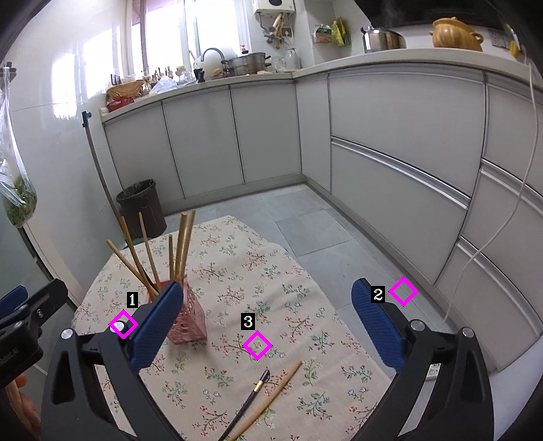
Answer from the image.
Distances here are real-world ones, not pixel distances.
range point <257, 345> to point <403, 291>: 0.605 metres
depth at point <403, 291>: 0.625 metres
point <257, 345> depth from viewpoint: 0.308 metres
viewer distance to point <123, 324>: 0.062 metres
